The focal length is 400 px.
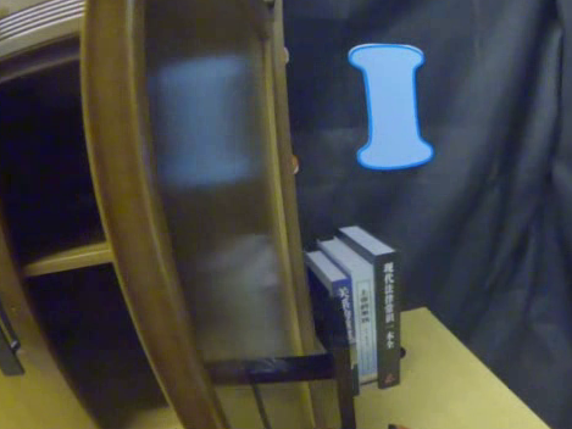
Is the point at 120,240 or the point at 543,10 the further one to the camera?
the point at 543,10

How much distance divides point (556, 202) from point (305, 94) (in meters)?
0.647

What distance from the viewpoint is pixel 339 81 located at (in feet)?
2.364

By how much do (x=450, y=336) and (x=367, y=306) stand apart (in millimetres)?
281

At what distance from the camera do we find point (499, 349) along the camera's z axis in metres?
0.884

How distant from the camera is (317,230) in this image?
772 millimetres

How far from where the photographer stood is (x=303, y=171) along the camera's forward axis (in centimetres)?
74.5

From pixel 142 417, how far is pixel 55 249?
0.242 m

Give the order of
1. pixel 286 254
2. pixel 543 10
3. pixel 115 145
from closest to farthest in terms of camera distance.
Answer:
pixel 115 145
pixel 286 254
pixel 543 10

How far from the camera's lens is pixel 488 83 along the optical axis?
2.448 feet

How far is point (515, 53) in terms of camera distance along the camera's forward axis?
0.723 m

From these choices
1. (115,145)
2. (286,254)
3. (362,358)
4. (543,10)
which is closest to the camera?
(115,145)

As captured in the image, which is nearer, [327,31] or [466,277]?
[327,31]

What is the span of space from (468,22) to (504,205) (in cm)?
50.6

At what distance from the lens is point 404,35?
723mm

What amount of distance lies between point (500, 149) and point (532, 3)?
47.1 centimetres

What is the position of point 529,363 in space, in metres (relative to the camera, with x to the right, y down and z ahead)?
(0.672, 0.459, 0.853)

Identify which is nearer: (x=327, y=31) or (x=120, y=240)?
(x=120, y=240)

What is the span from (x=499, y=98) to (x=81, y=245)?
2.753 ft

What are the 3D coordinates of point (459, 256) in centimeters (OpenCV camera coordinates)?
(39.5, 10.3, 82.5)

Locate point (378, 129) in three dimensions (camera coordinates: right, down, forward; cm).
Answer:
(17.7, -19.5, 74.5)

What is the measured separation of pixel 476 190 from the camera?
775mm

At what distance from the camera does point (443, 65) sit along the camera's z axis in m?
0.746
